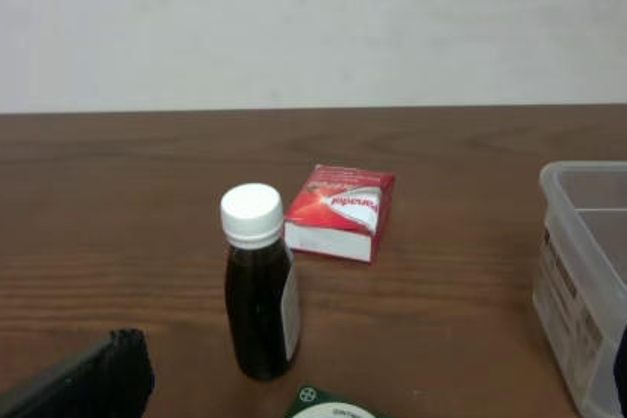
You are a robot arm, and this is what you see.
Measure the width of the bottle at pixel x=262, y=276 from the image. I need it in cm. approximately 3.9 centimetres
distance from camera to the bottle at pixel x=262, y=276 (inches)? approximately 9.8 inches
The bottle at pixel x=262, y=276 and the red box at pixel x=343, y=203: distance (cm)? approximately 13.3 centimetres
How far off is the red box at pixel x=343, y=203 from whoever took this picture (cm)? approximately 37.5 centimetres
